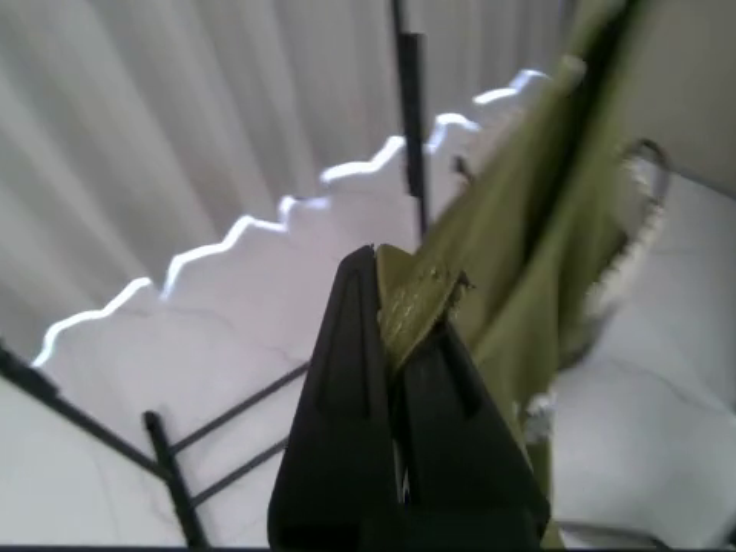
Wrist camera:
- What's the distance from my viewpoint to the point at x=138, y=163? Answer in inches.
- 49.1 in.
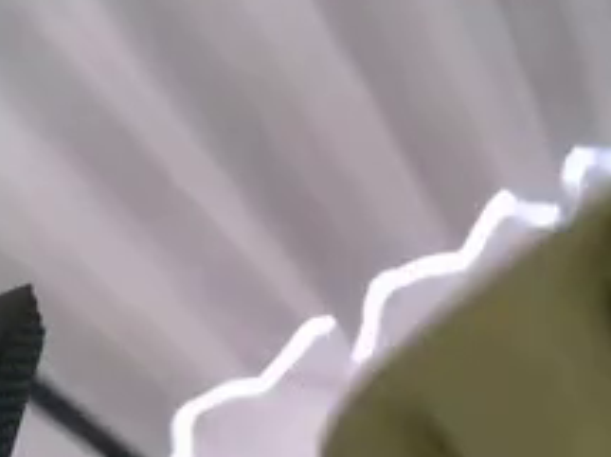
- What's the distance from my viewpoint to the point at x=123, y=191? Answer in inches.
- 50.8 in.
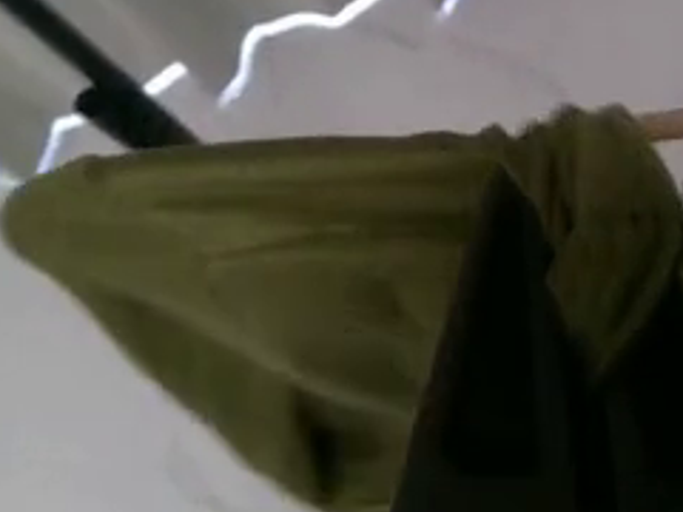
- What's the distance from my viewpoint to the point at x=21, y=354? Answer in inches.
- 62.4 in.
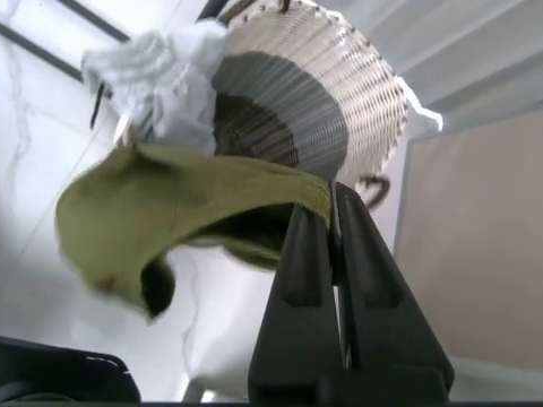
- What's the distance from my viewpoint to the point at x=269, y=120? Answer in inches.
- 35.0 in.
